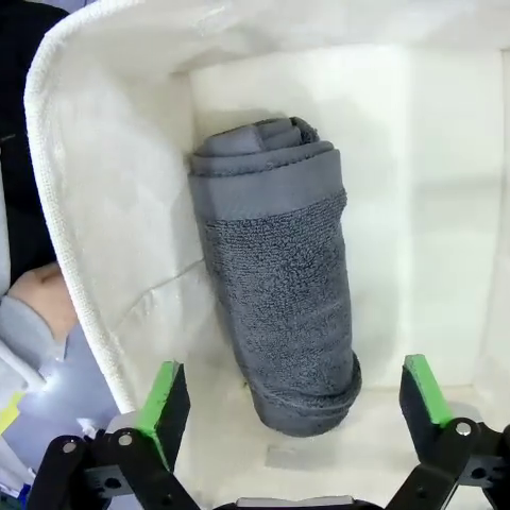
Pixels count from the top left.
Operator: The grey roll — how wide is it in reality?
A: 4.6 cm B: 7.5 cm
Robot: B
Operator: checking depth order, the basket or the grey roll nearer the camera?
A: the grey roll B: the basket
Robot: B
